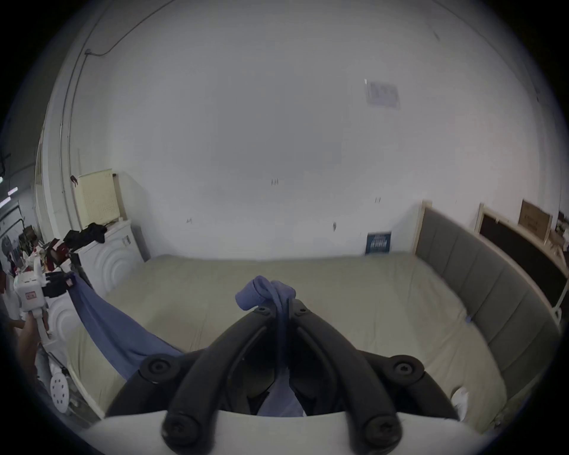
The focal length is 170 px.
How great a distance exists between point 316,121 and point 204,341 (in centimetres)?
115.3

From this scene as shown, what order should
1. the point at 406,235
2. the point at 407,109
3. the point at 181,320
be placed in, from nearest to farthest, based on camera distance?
the point at 181,320 < the point at 407,109 < the point at 406,235

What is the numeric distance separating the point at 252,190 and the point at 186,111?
709 mm

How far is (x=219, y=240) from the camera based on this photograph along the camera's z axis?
3.589 ft

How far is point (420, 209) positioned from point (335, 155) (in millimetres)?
665

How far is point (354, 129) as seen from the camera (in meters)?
0.772

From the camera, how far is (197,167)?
36.37 inches

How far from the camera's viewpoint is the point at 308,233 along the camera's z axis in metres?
1.021

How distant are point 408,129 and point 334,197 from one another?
655 mm

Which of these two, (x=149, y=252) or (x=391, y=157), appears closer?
(x=391, y=157)

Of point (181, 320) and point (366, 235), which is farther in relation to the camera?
point (366, 235)

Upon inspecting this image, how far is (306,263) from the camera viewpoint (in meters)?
0.976

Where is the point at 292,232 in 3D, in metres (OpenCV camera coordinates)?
(0.045, 0.029, 1.026)

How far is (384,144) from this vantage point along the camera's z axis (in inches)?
30.74

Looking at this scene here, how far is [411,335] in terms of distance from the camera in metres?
0.415

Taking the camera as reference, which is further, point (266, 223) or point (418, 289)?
point (266, 223)

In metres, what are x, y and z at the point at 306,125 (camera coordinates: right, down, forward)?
(0.118, -0.553, 0.794)

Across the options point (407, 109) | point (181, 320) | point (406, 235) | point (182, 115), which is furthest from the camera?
point (406, 235)

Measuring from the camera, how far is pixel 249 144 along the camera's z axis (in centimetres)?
85.6

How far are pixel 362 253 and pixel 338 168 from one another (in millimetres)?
573

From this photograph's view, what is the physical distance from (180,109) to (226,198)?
705 mm

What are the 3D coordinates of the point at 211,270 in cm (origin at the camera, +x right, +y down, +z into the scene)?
(-45.5, 26.2, 96.8)

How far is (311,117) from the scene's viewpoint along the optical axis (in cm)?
77.5
